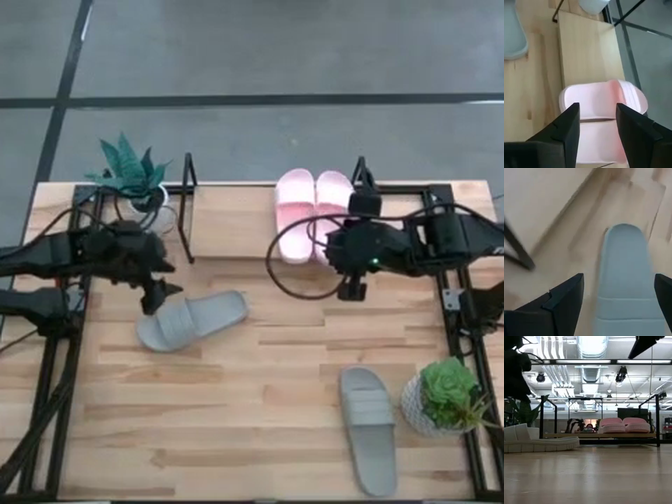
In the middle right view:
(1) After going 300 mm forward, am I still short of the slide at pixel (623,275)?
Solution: No
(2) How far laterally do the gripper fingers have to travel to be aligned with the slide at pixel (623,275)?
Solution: 17 mm right
